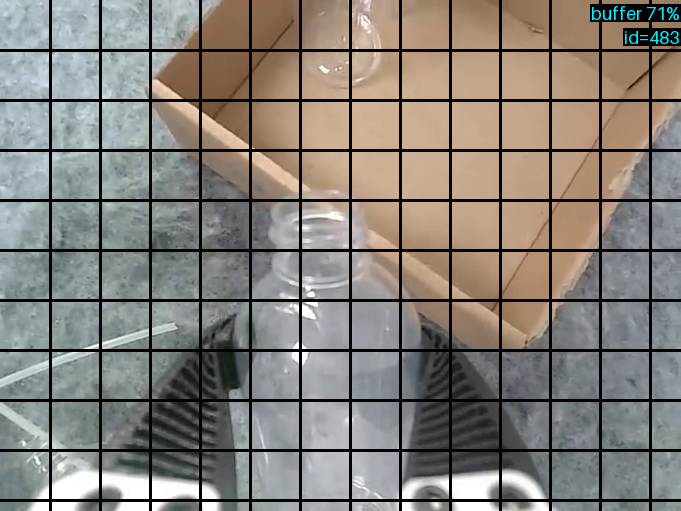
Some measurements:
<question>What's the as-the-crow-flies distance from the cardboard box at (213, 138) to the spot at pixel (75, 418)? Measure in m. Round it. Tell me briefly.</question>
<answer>roughly 0.13 metres</answer>
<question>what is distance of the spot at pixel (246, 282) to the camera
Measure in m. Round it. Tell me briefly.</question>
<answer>0.21 metres or so.</answer>
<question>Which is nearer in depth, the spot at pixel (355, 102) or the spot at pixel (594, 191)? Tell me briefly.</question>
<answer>Should be the spot at pixel (594, 191).</answer>
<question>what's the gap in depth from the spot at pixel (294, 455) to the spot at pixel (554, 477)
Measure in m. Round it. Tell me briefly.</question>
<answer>Roughly 0.08 metres farther from the camera.</answer>
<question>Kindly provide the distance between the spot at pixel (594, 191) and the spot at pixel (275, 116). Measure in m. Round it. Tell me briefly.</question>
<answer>About 0.14 metres, straight-line.</answer>
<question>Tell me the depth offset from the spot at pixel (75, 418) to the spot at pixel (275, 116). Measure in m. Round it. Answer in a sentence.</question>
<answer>The gap is 0.03 metres.</answer>
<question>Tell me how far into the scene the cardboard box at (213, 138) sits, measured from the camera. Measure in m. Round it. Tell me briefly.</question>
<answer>0.17 metres from the camera.</answer>
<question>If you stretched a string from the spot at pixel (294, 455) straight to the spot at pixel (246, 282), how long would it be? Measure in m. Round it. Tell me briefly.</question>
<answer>Close to 0.10 metres.</answer>
